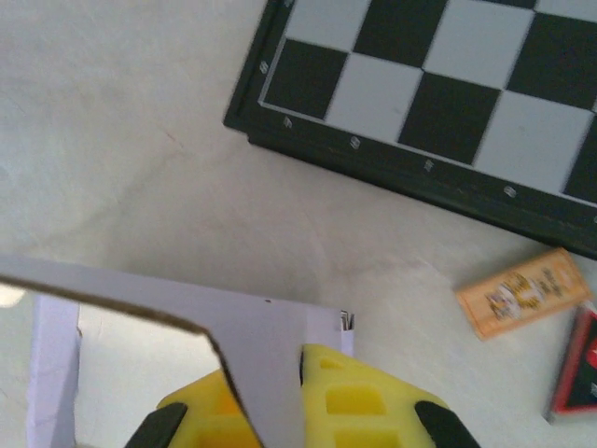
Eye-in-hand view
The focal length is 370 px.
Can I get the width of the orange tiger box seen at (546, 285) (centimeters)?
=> Roughly 2.9 centimeters
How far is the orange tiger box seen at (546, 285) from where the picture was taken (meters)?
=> Roughly 0.191 meters
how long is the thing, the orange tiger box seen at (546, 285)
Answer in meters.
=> Roughly 0.060 meters
